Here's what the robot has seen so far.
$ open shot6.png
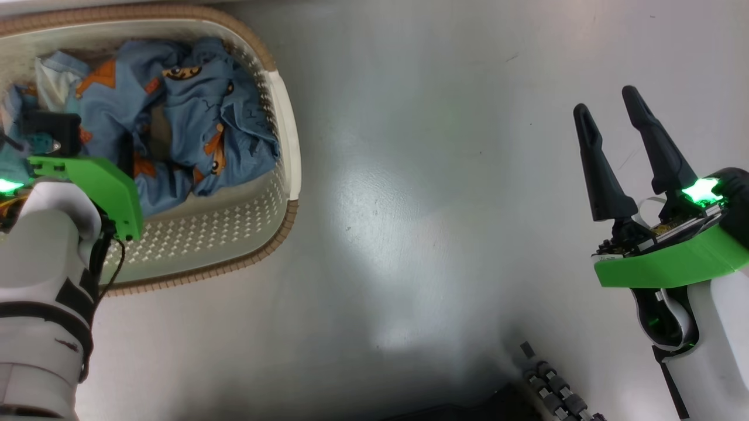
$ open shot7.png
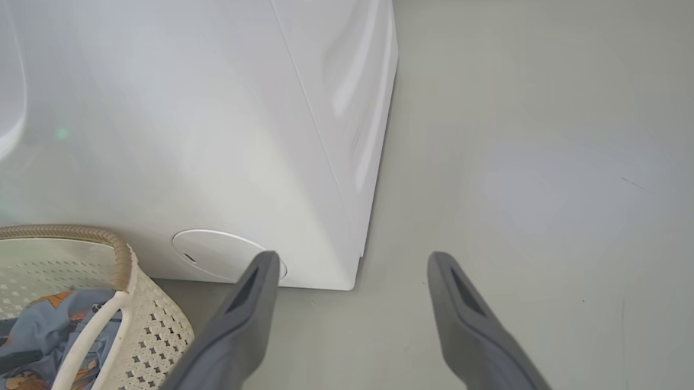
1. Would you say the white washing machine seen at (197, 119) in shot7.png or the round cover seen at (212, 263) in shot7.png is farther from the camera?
round cover
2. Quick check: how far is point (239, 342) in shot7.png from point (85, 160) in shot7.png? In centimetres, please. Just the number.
24.6
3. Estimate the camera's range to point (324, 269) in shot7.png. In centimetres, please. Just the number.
32.9
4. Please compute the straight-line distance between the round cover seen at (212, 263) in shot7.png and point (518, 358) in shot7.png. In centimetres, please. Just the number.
33.1
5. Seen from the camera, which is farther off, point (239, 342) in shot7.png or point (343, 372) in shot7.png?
point (343, 372) in shot7.png
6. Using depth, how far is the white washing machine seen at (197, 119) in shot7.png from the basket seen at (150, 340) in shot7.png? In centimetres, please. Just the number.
20.4
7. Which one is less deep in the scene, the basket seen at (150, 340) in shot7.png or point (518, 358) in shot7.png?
point (518, 358) in shot7.png
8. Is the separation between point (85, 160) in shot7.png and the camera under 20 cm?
nope
